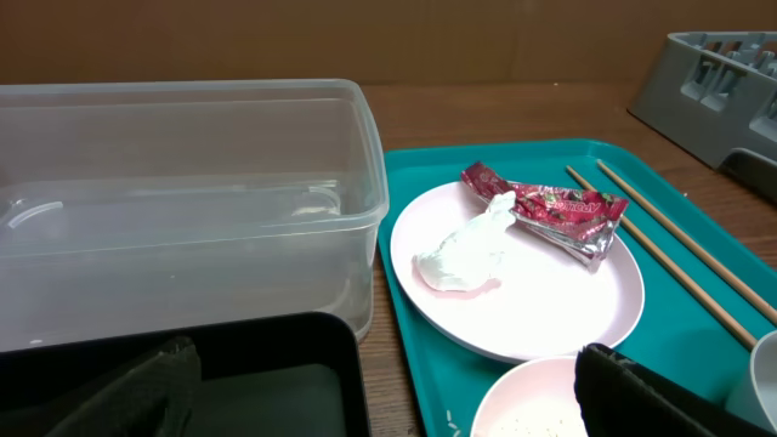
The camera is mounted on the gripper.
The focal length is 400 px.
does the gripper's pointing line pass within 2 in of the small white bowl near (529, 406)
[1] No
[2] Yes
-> 1
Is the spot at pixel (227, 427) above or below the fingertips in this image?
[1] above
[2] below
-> 2
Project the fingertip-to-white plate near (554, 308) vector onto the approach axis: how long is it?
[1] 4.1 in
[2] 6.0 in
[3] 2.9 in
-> 2
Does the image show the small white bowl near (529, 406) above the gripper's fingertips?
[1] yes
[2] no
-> 2
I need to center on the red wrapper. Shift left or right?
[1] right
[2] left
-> 1
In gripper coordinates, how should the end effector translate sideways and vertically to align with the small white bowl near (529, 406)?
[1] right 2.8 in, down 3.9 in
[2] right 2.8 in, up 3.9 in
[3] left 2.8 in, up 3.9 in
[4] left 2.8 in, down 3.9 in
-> 1
